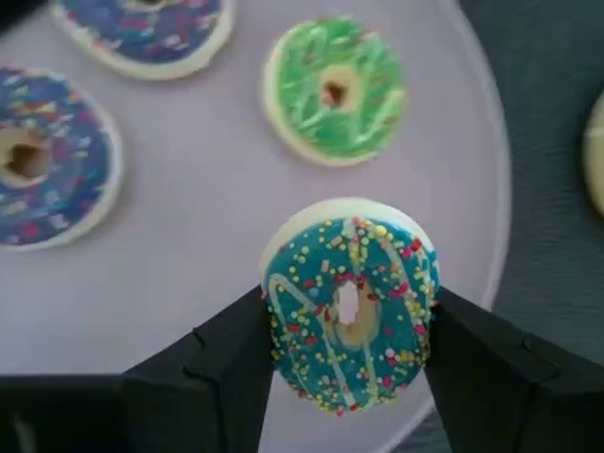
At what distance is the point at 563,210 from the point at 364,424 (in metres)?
0.136

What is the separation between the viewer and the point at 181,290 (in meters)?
0.136

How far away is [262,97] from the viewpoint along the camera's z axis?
140 mm

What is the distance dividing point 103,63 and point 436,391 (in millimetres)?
125

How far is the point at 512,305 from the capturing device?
181 mm

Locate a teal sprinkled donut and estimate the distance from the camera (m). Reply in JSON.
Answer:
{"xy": [347, 316], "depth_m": 0.091}

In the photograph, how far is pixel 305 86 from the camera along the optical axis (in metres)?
0.129

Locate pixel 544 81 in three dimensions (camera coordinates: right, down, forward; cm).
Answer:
(11.0, -6.6, 18.2)

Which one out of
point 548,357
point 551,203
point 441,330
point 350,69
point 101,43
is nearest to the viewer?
point 548,357

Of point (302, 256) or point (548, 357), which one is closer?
point (548, 357)

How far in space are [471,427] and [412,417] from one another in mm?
73

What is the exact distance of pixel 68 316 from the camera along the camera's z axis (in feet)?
0.410

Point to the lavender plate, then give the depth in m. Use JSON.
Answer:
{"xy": [209, 302], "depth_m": 0.139}

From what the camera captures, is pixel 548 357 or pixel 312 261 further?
pixel 312 261

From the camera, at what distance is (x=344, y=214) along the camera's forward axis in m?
0.089

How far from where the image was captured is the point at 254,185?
14.1cm

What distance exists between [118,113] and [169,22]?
0.105ft

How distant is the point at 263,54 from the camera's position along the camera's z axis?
0.139 meters

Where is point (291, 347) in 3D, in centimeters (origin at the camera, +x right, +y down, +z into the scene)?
(-0.2, 2.7, 9.1)
